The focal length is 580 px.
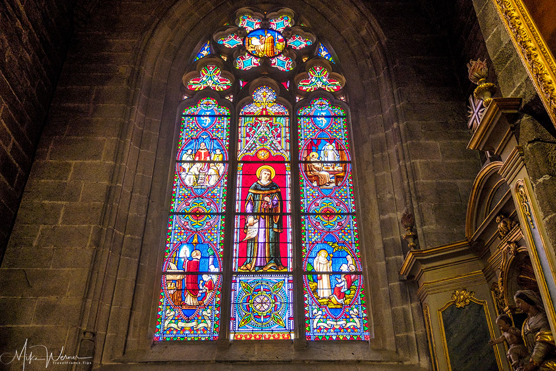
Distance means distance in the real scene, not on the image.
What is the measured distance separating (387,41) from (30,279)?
18.6ft

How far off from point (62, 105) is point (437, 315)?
532cm

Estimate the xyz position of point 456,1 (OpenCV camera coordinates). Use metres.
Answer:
(2.56, -2.64, 8.30)

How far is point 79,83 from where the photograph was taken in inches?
307

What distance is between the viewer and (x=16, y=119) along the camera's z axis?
6.65 m

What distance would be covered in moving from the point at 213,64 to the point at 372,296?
434cm

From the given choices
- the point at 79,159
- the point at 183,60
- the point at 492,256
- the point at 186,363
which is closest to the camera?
the point at 492,256

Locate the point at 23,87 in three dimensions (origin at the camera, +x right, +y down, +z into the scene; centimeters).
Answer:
(-301, -116, 684)

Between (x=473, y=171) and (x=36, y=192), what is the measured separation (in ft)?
17.0

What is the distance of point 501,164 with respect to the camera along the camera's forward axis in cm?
452

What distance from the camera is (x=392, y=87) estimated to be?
7883 millimetres

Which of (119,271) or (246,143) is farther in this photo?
(246,143)

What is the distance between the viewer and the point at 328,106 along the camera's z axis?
332 inches

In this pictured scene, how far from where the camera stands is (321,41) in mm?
9016

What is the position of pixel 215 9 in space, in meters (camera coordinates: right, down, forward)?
(-0.98, -2.75, 9.05)

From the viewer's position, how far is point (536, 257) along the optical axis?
379cm

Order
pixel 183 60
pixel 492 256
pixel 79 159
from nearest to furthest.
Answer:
pixel 492 256 → pixel 79 159 → pixel 183 60

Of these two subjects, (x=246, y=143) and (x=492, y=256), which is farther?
(x=246, y=143)

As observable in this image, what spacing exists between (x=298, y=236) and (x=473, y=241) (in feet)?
7.75

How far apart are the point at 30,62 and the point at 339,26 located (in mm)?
4436

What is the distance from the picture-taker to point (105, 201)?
6676 millimetres

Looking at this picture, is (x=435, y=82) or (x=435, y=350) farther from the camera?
(x=435, y=82)

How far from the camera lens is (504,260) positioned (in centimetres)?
475
